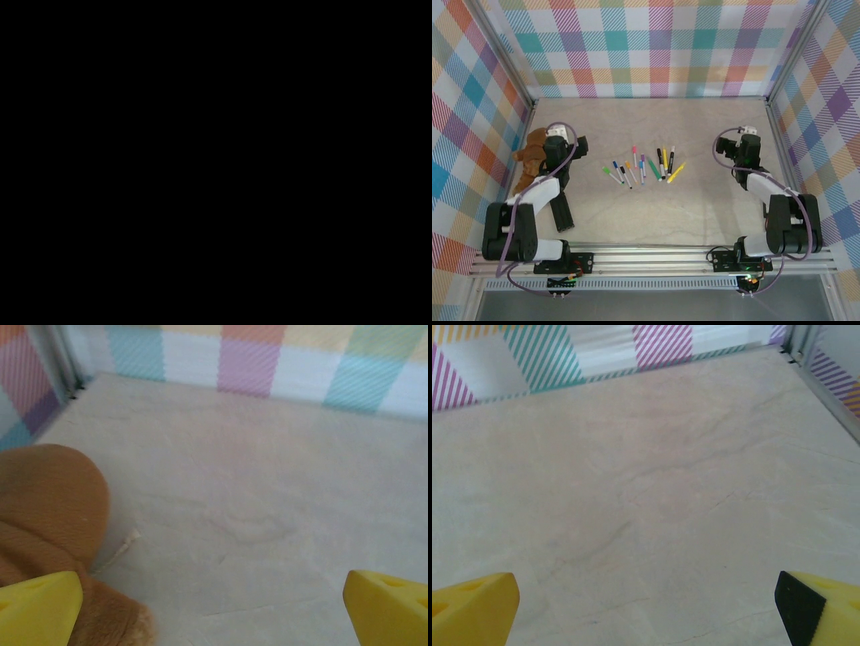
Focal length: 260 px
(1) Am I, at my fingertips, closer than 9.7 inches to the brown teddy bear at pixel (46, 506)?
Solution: Yes
